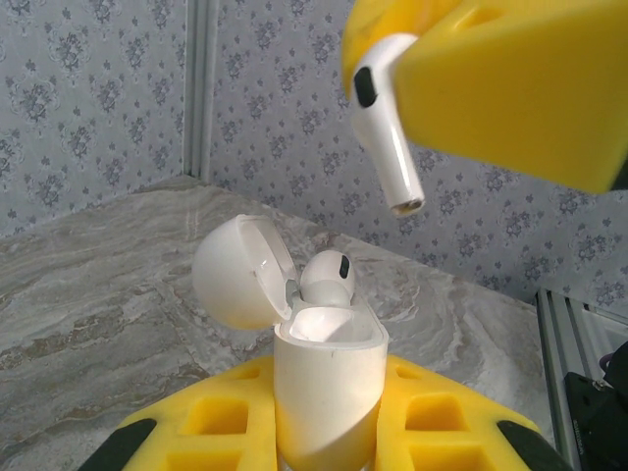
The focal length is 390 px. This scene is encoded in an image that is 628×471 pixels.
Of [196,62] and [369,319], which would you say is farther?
[196,62]

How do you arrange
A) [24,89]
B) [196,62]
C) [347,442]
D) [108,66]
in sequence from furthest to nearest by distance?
[196,62] → [108,66] → [24,89] → [347,442]

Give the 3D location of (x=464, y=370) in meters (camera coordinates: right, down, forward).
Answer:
(0.184, 0.162, 0.461)

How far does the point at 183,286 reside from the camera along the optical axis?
0.495m

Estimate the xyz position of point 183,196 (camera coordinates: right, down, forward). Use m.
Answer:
(-0.240, -0.073, 0.719)

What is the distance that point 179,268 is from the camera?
526mm

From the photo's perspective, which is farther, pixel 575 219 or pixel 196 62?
pixel 196 62

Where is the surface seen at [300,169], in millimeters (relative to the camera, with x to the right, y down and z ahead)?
(-23, -133, 773)

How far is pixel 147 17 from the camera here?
24.67 inches

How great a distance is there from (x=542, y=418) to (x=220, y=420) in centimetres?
47.5

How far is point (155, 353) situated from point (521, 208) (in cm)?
58.8

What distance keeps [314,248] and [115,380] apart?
361 millimetres

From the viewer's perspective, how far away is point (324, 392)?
0.061m

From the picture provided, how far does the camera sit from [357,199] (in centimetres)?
75.2

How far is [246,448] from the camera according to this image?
54 millimetres

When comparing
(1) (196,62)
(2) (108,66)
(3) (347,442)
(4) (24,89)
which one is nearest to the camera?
(3) (347,442)

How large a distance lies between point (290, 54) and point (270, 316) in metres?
0.703

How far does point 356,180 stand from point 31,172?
0.525 m

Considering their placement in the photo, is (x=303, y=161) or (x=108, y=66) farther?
(x=303, y=161)

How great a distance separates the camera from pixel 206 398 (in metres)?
0.067

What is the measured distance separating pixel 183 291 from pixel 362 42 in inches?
18.23

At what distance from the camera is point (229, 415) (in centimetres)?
6.8

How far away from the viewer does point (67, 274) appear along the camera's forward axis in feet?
1.549
